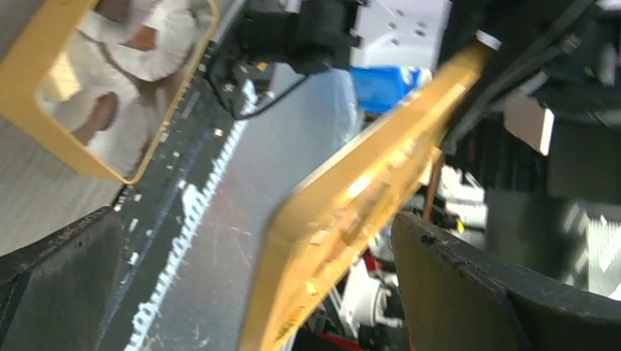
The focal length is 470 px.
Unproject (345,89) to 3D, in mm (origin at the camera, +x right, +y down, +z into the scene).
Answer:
(73, -186, 1009)

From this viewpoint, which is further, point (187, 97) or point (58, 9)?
point (187, 97)

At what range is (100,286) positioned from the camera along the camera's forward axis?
12.3 centimetres

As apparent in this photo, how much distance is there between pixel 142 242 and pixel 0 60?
22.1cm

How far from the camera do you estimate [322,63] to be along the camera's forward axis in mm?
505

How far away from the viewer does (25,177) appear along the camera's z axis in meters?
0.315

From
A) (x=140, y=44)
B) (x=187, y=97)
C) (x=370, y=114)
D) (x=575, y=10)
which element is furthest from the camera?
(x=370, y=114)

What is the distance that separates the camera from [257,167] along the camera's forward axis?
2.167 feet

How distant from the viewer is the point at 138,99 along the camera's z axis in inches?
15.32

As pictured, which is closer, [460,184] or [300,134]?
[300,134]

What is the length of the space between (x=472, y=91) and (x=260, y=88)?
0.413 meters

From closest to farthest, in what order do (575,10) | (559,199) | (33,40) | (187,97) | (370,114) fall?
(575,10) < (33,40) < (187,97) < (370,114) < (559,199)

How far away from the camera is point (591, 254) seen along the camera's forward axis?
3801 millimetres

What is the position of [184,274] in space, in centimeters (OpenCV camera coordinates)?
(-14.3, 11.2, 51.7)

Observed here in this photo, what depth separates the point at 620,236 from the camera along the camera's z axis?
384.6 cm

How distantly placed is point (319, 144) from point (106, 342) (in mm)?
567

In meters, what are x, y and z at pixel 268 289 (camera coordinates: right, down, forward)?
(-0.016, 0.041, 0.170)

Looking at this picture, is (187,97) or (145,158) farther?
(187,97)

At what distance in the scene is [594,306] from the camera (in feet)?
0.231

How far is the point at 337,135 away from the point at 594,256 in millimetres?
3582

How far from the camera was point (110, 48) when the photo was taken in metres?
0.359

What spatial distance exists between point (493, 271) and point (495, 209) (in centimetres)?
414.4

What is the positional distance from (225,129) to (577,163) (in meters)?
4.420
